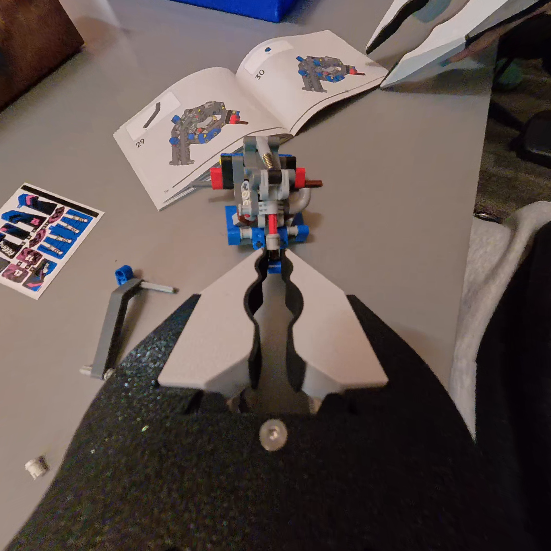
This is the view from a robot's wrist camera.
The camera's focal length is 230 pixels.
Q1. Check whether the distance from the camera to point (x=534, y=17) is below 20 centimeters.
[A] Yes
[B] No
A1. B

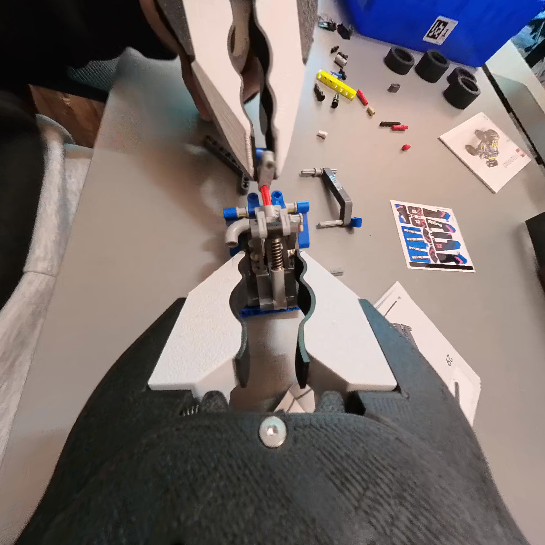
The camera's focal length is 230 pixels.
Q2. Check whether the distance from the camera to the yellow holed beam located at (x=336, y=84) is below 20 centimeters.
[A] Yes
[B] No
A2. B

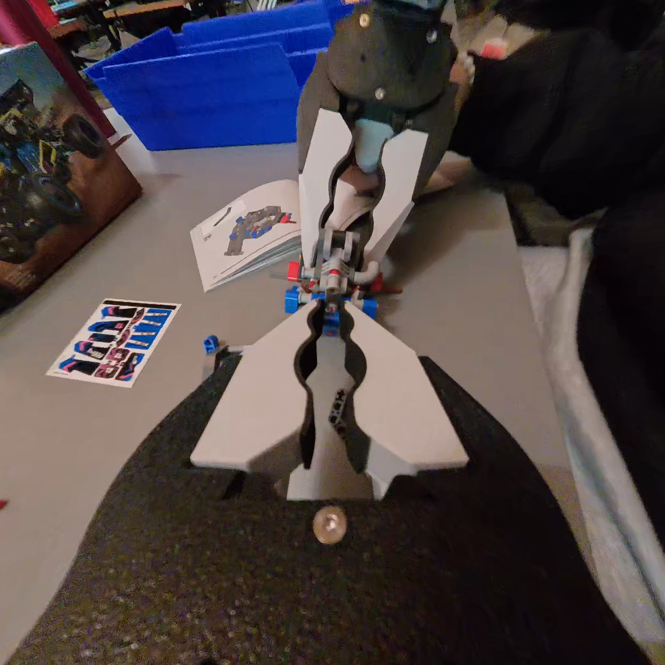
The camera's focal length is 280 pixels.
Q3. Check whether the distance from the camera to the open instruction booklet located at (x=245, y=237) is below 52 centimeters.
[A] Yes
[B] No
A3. A

